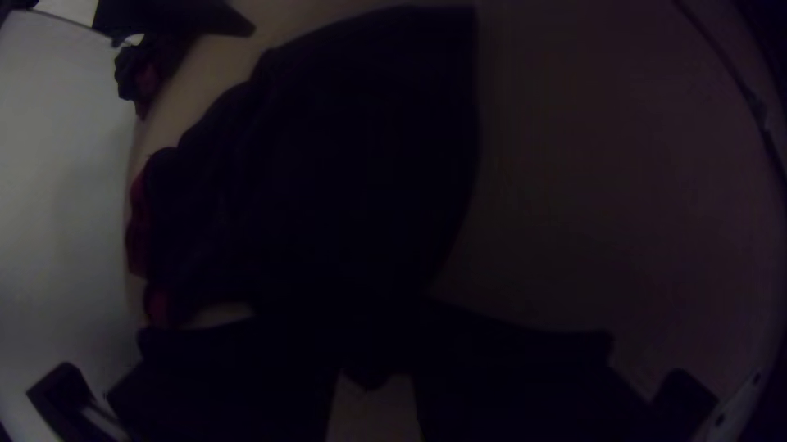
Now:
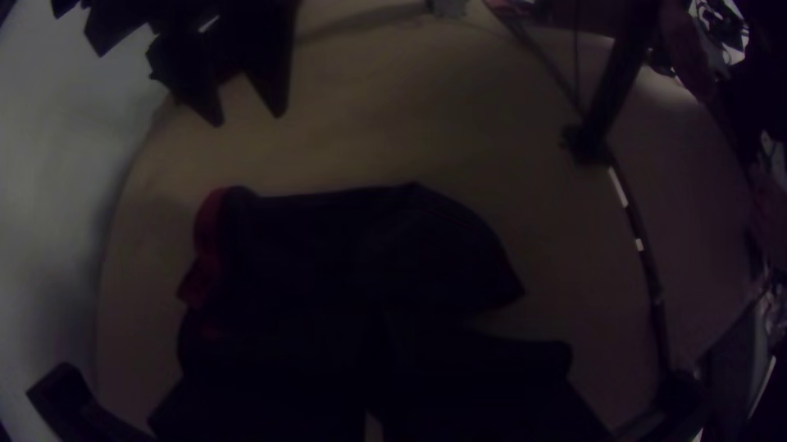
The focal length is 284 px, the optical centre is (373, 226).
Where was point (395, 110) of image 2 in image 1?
out of view
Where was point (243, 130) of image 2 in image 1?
[192, 101]
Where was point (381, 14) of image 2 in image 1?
out of view
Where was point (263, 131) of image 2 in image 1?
[208, 88]
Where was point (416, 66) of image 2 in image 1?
out of view
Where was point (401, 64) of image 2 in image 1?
out of view
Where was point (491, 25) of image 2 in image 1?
out of view
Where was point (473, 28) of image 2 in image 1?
out of view
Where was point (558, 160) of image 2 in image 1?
out of view
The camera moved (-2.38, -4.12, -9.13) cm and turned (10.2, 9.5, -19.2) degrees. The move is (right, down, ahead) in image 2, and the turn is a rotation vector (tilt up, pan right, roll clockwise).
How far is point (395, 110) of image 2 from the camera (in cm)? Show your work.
In image 1: out of view, so can't triangulate
Depth by eye ≈ 29.2 cm
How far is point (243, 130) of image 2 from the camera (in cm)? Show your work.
In image 1: (192, 101)
Lens distortion: too large to triangulate
Depth by eye ≈ 34.8 cm
